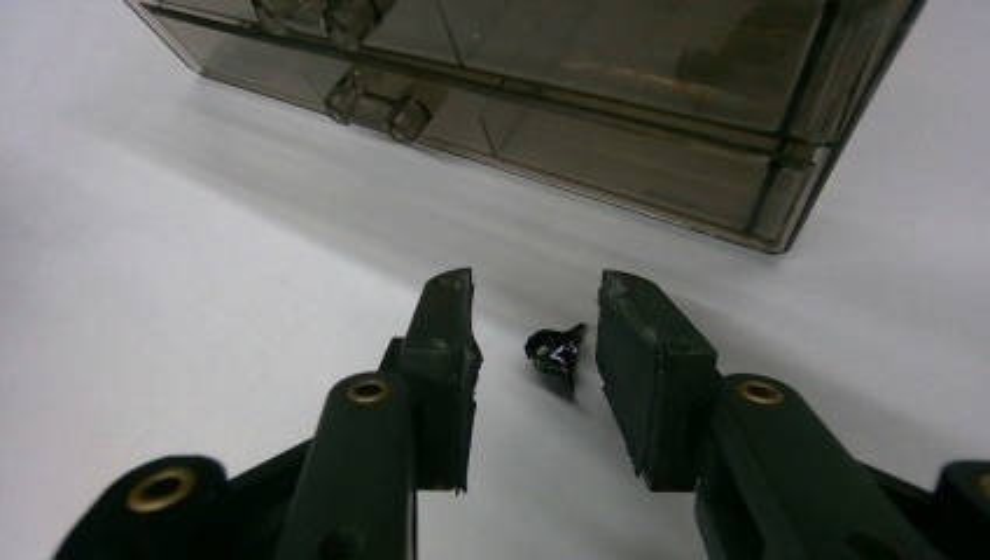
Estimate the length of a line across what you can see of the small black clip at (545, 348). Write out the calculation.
Physical size ~ 1.2 cm
Opposite edges: (526, 344), (576, 356)
Size in the image = sqrt((576 - 526)**2 + (356 - 344)**2) = 51 px
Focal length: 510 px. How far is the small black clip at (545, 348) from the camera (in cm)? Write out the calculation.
Distance from the camera = focal length * physical size / size in the image = 510 * 1.2 / 51 = 12.0 cm
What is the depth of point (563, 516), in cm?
10.9
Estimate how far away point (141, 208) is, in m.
0.189
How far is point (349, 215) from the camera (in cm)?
16.1
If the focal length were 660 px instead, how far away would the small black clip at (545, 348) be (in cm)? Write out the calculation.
Distance from the camera = focal length * physical size / size in the image = 660 * 1.2 / 51 = 15.5 cm
